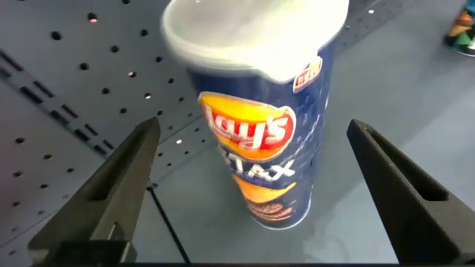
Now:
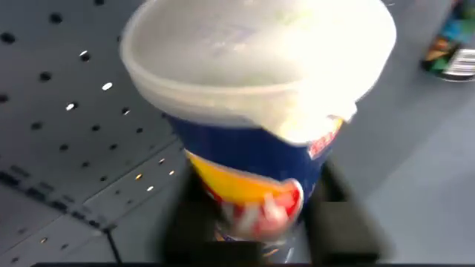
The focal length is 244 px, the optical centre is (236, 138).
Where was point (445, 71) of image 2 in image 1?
[469, 46]
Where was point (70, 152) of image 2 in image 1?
[127, 115]
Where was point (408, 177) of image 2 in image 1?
[423, 145]
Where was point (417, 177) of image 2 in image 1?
[432, 145]
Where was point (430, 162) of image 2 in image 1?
[445, 132]
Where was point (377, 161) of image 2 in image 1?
[394, 131]
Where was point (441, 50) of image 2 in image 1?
[466, 24]
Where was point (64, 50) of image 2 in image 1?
[129, 27]
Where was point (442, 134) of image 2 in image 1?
[460, 107]
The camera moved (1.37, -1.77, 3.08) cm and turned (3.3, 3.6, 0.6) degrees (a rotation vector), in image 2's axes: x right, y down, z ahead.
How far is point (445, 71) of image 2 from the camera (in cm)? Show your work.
Same point in image 1: (469, 46)
Lens distortion: small
With the camera's turn undone = (469, 46) rotated by (-3.3, -3.6, -0.6) degrees = (436, 64)
Disparity in x = 436 - 445 = -9 px, too small to triangulate
Depth ≈ 29.1 cm
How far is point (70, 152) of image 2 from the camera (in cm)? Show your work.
Same point in image 1: (127, 115)
Lens distortion: small
With the camera's turn undone = (127, 115) rotated by (-3.3, -3.6, -0.6) degrees = (108, 130)
Disparity in x = 108 - 70 = 38 px
Pixels from centre = 108 - 236 = -128 px
Depth = (focal length * move right - pixels from centre * move ahead) / disparity = (244 * 1.37 - (-128) * 3.08) / 38 = (334.28 - (-394.24)) / 38 = 728.52 / 38 = 19.2 cm
